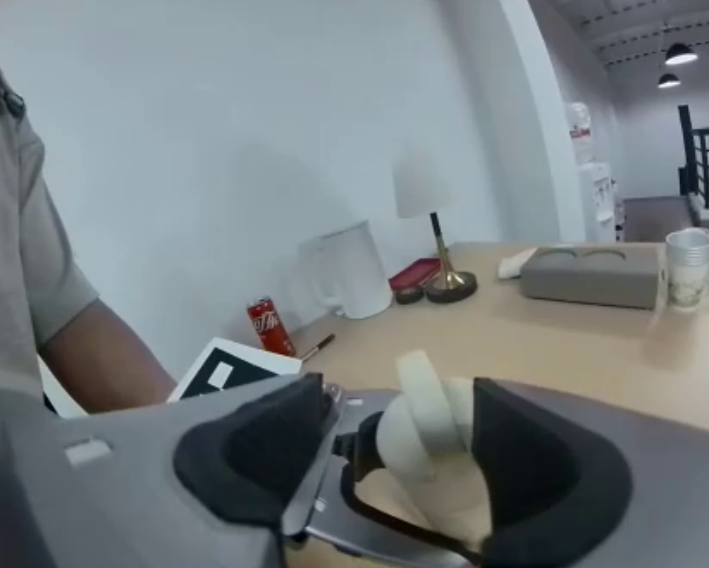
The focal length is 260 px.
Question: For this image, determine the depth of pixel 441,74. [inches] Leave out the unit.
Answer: 32.9

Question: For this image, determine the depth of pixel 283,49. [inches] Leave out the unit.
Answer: 21.9

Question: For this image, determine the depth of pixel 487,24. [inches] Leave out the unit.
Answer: 29.5

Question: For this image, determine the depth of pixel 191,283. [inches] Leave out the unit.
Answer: 22.3

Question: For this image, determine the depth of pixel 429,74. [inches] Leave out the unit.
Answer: 31.8

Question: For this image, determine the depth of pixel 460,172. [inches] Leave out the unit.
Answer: 37.3

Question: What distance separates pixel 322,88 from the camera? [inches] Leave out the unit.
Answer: 24.9

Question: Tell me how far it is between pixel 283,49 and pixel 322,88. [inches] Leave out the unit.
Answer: 6.5

